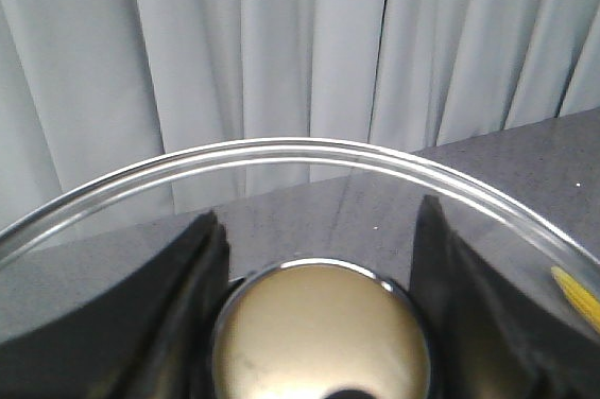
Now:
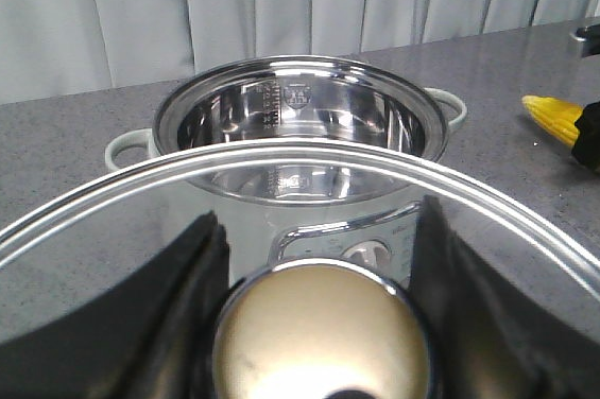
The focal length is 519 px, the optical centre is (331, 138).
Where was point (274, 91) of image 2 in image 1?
hidden
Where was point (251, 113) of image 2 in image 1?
hidden
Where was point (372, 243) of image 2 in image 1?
out of view
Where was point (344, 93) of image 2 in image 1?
hidden
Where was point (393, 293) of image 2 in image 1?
moved
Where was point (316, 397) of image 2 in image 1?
moved
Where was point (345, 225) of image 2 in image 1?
out of view
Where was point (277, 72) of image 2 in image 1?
hidden
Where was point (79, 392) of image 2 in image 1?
on the gripper
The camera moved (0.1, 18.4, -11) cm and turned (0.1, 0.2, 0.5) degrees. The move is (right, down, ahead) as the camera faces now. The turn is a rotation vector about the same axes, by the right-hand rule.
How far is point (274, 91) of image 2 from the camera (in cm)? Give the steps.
In image 1: hidden, so can't triangulate
Estimated depth: about 51.9 cm
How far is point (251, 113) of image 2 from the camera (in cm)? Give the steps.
In image 1: hidden, so can't triangulate
Estimated depth: about 51.3 cm
